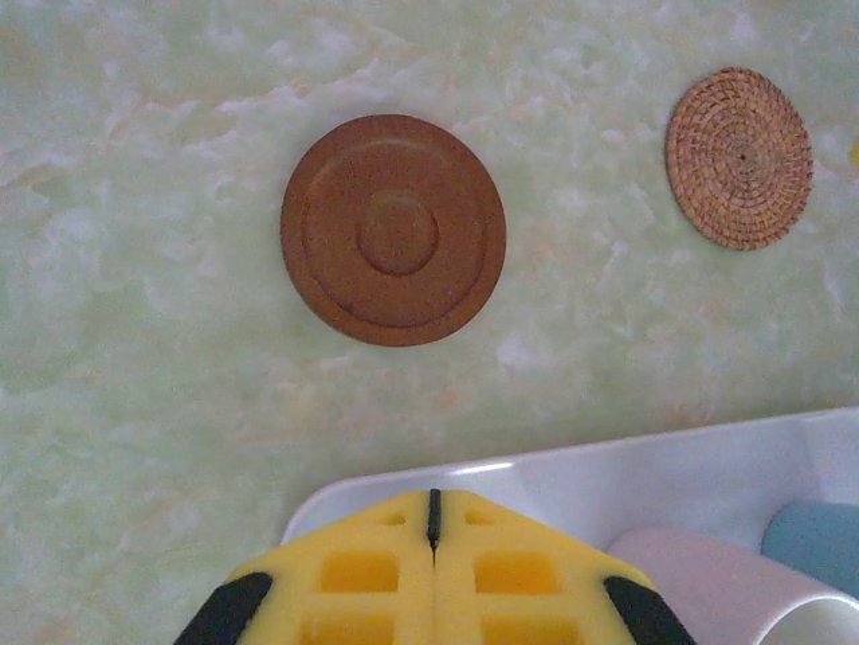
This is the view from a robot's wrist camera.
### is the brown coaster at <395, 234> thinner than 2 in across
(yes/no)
No.

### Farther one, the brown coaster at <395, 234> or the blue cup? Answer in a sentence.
It's the blue cup.

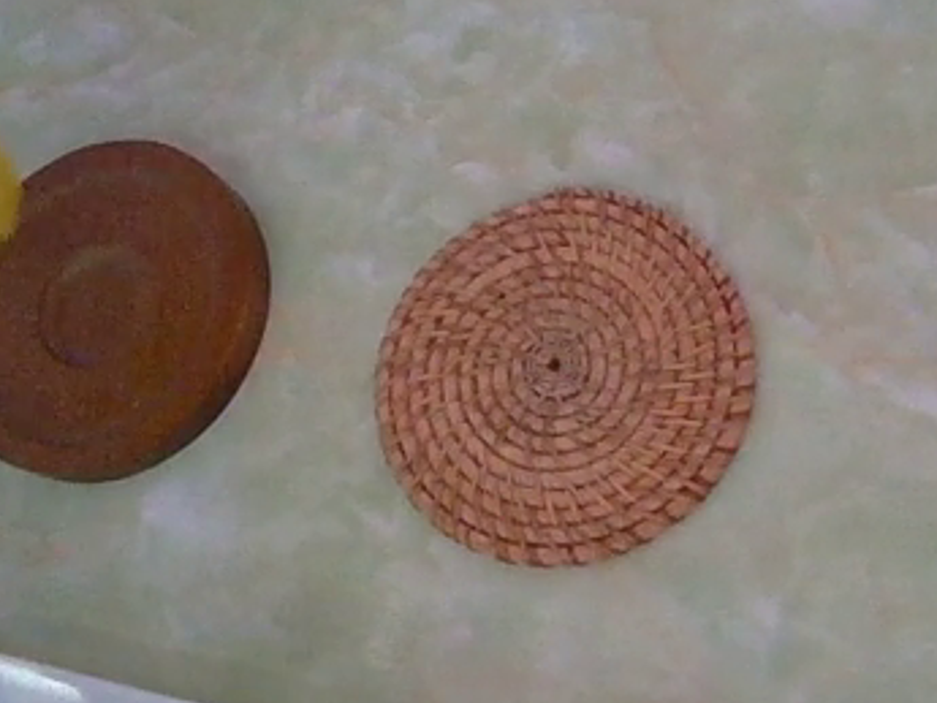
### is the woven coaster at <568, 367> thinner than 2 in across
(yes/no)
No.

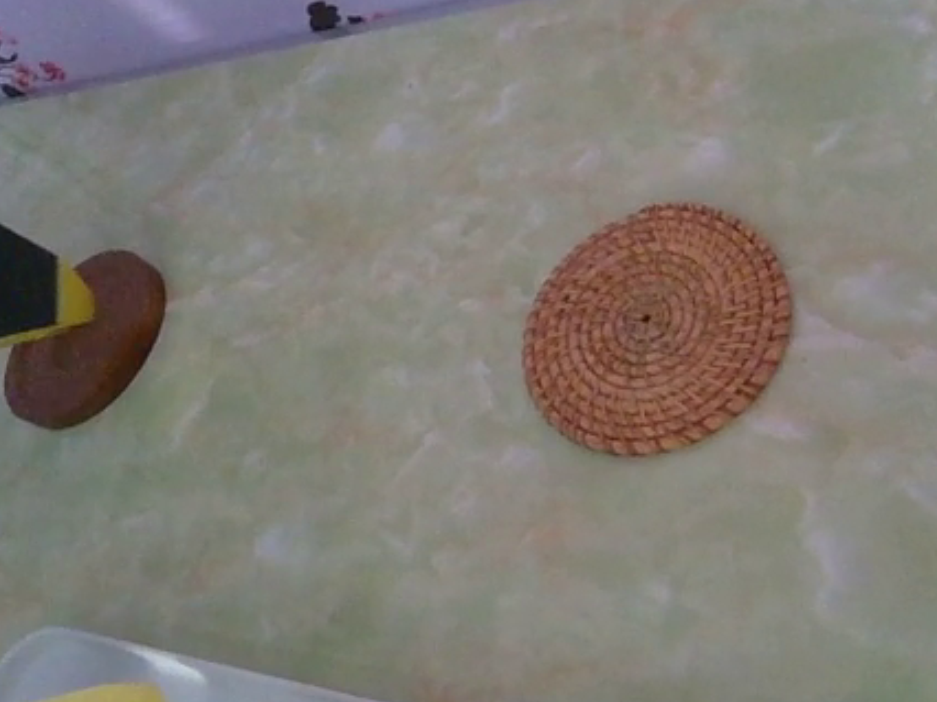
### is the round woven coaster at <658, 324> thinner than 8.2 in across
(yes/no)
Yes.

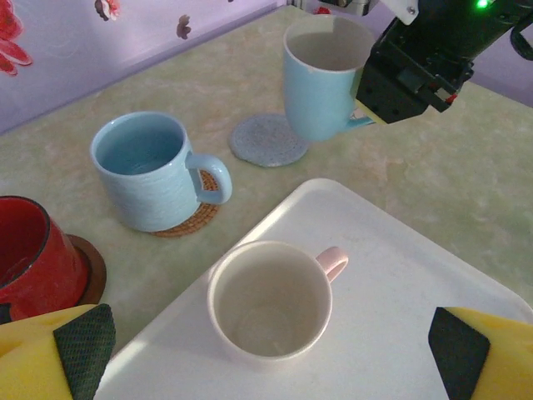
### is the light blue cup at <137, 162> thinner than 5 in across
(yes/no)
Yes.

